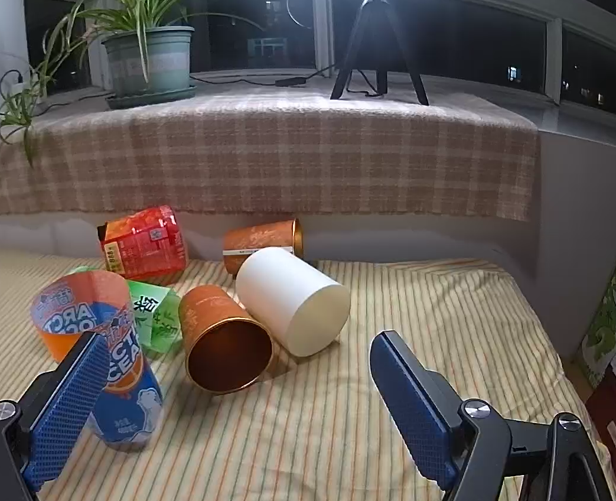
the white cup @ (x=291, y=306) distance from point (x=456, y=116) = 29 centimeters
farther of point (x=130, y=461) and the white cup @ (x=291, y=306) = the white cup @ (x=291, y=306)
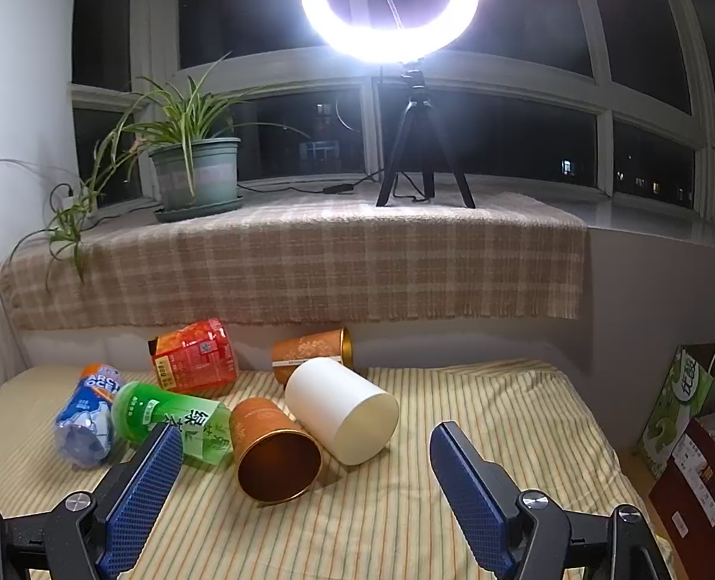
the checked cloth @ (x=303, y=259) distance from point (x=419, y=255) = 13 centimeters
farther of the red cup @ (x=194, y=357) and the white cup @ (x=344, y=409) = the red cup
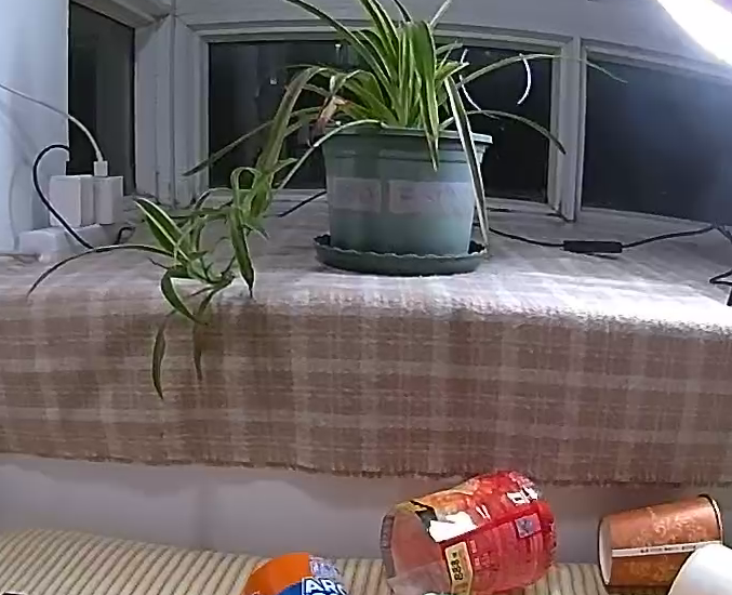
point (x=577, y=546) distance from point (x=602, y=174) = 85 centimeters
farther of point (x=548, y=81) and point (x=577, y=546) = point (x=548, y=81)
